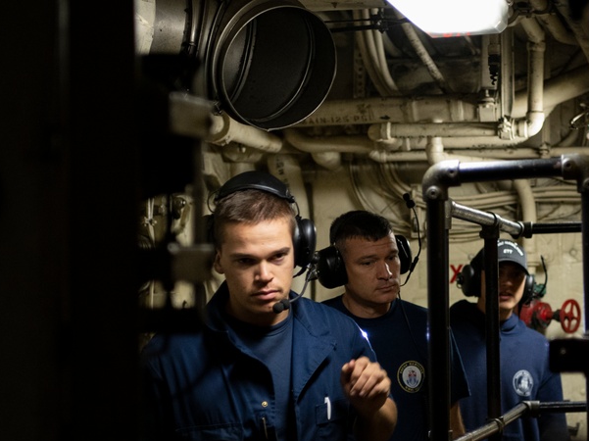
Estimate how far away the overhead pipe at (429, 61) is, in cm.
415.2
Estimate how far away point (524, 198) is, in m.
5.039
